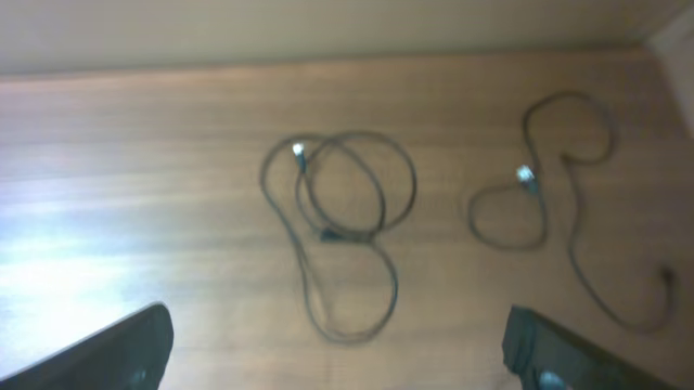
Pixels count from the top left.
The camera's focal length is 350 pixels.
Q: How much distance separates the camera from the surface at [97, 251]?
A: 0.376 m
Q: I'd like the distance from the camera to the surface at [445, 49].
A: 0.480 m
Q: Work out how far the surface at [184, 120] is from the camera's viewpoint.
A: 0.429 m
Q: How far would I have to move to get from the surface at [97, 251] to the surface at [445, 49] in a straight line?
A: 0.493 m
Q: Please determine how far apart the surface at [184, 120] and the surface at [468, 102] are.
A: 0.359 m
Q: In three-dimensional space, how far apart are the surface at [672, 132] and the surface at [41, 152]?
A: 0.787 m
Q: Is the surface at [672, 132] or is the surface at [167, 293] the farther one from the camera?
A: the surface at [672, 132]
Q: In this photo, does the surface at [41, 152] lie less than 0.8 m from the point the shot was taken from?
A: yes
